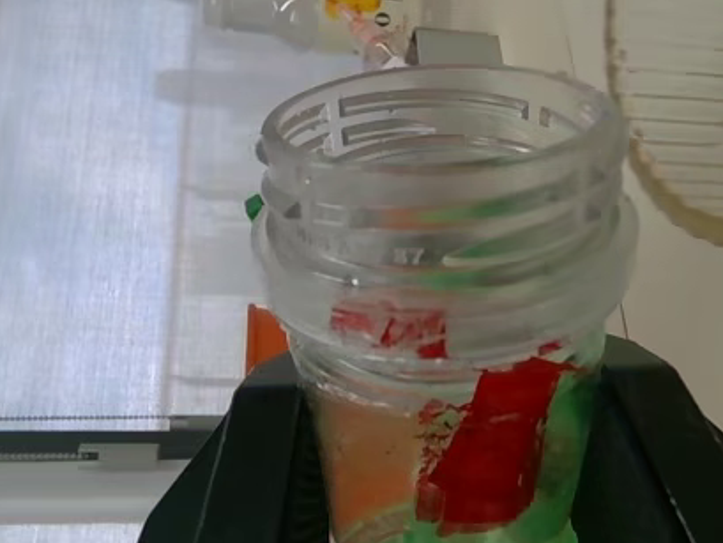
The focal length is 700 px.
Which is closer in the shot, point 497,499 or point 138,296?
point 497,499

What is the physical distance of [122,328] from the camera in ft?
2.58

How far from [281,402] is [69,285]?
79.4cm

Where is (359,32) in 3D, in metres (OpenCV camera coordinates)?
(-0.002, -0.183, 0.541)

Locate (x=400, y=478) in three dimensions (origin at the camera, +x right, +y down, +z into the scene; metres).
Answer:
(0.004, 0.021, 0.072)

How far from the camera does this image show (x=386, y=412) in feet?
0.22

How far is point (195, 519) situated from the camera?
0.205 ft

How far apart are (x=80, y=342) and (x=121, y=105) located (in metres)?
0.32

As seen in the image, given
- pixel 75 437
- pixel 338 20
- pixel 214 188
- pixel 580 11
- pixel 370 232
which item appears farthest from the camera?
pixel 214 188

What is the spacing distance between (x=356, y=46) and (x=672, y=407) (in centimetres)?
52.1

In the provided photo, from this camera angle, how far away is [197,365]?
30.59 inches

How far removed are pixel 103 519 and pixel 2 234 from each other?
0.35 metres

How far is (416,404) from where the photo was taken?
0.219 feet

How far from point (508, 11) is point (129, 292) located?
55.5cm

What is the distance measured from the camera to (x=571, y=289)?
0.210 ft

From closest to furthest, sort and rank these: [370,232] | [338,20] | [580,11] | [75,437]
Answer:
[370,232] < [580,11] < [338,20] < [75,437]

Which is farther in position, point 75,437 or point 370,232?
point 75,437

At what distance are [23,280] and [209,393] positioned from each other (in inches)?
9.87

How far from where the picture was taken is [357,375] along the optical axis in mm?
67

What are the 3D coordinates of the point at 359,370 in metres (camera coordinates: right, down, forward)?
(0.000, 0.009, 0.067)

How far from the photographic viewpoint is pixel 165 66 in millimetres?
942

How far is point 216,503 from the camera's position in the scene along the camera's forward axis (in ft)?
0.21

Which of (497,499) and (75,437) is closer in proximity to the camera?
(497,499)
